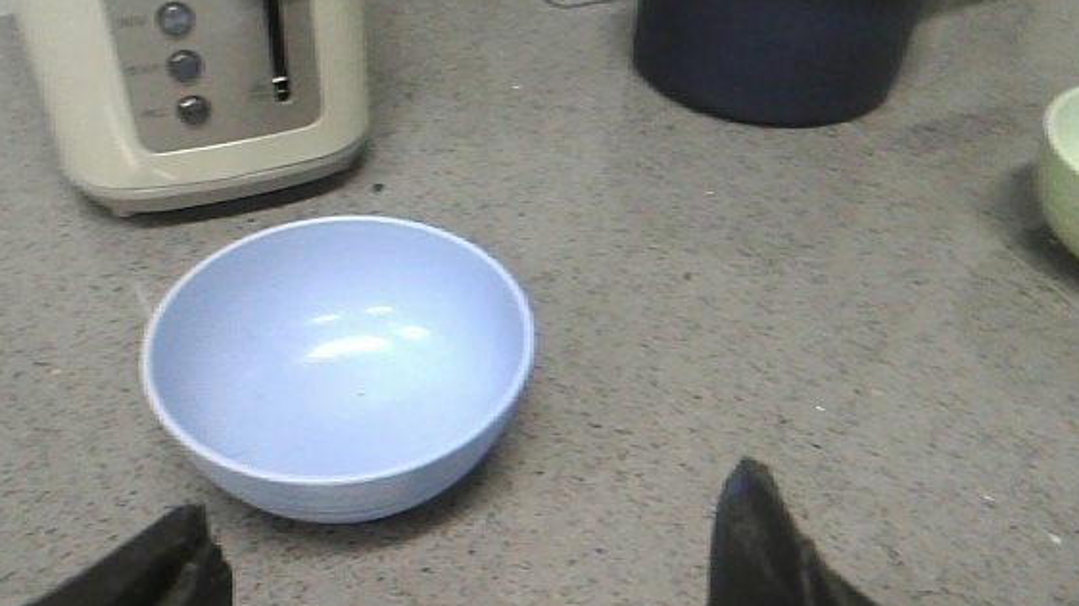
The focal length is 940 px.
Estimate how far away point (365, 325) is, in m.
0.39
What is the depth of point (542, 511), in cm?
34.4
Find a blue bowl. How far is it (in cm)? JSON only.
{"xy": [336, 365], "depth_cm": 38.0}
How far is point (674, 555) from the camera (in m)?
0.33
